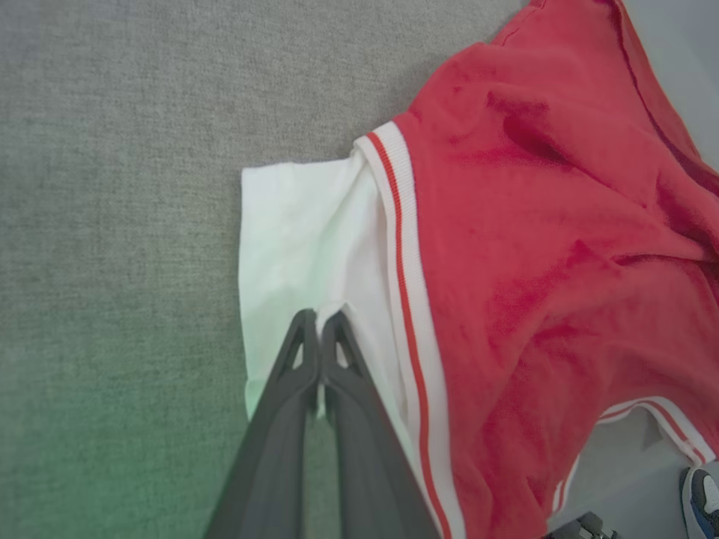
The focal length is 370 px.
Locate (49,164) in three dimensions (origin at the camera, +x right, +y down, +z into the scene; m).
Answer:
(-0.091, -0.031, 0.099)

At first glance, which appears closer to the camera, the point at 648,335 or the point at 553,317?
the point at 553,317

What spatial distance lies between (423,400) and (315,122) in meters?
0.115

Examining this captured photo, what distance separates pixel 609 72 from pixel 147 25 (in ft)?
0.955

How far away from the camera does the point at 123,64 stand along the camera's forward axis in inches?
4.53

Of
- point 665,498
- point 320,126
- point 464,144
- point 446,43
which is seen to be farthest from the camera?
point 665,498

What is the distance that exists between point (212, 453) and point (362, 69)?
162 millimetres

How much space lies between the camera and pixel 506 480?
0.148 meters

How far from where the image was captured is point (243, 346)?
11.7 centimetres

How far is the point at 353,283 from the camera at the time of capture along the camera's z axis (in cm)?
13.2

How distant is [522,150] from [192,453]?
0.195m

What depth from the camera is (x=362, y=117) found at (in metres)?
0.157

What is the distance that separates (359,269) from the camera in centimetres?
13.6

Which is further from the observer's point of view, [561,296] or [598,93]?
[598,93]

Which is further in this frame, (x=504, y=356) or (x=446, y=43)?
(x=446, y=43)

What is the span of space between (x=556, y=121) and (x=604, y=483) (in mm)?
187

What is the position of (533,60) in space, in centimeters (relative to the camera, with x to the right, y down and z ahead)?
(9.1, -11.0, 20.2)

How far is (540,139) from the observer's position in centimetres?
19.1

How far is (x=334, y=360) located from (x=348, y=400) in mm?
13

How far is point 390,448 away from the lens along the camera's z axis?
0.063m

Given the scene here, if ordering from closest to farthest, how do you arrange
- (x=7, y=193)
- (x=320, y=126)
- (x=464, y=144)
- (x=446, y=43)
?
(x=7, y=193)
(x=320, y=126)
(x=464, y=144)
(x=446, y=43)

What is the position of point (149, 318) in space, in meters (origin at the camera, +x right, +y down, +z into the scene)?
(-0.063, 0.015, 0.105)

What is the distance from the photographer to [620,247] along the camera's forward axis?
0.693 ft
